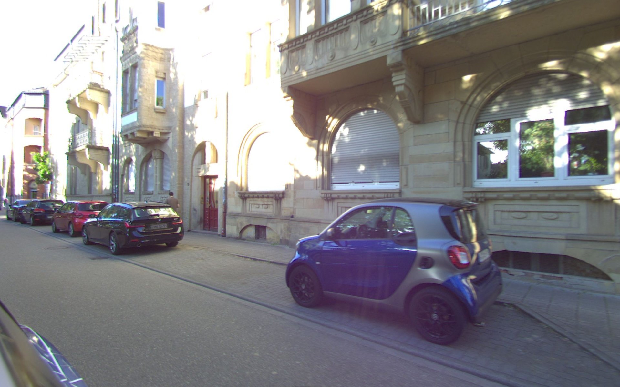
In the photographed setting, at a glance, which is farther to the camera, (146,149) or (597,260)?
(146,149)

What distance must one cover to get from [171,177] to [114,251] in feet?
19.5

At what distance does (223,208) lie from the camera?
12.1 meters

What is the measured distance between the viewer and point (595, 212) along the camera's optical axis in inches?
201

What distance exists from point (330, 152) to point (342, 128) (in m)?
0.71

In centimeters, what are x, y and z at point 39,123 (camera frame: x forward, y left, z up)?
(4330, 3566, 901)

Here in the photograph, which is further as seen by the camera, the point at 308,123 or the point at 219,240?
the point at 219,240

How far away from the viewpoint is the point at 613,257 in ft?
16.1

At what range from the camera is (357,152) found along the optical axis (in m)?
8.29

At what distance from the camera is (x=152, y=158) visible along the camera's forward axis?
16.2 meters

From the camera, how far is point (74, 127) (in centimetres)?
2588

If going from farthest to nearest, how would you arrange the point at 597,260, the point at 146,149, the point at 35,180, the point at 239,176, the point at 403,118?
the point at 35,180 > the point at 146,149 > the point at 239,176 > the point at 403,118 > the point at 597,260

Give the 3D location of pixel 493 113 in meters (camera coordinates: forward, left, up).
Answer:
(6.31, -3.68, 1.50)

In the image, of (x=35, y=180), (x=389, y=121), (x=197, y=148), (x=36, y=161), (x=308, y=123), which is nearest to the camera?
(x=389, y=121)

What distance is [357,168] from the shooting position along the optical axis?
828 centimetres

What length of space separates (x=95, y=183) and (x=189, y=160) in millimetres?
11739

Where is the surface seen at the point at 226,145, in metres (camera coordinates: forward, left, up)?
(12.12, 2.96, 1.73)

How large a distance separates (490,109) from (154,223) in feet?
28.4

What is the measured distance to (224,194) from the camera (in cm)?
1209

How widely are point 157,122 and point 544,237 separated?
47.5 feet

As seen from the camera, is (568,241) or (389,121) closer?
(568,241)

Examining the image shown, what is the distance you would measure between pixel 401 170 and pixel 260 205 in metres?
5.18

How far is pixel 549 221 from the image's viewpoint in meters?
5.49
